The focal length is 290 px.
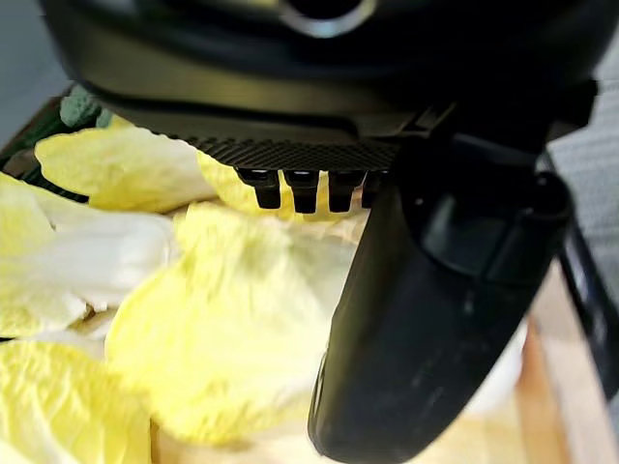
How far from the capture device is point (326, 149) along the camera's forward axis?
74 mm

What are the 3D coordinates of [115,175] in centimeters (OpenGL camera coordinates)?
(-19.1, 6.3, -26.5)

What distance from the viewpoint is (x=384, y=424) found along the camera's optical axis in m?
0.079

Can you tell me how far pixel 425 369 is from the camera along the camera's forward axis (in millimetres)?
65

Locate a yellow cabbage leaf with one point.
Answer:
[221,328]

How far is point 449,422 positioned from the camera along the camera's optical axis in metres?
0.075

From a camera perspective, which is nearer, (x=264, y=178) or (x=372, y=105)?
(x=372, y=105)

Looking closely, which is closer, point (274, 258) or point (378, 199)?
point (378, 199)

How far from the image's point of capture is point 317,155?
0.259ft

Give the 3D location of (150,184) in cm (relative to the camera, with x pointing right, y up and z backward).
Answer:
(-16.3, 5.6, -27.2)

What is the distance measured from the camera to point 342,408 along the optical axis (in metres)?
0.082

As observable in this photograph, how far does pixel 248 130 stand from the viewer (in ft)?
0.202

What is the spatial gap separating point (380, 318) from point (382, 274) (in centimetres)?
1.0

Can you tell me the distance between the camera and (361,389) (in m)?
0.075

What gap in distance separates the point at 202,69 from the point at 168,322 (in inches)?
5.72

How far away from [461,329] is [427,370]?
0.015 m

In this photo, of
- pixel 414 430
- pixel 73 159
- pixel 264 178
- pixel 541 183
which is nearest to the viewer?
pixel 541 183

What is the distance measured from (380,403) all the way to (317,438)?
1.25 inches
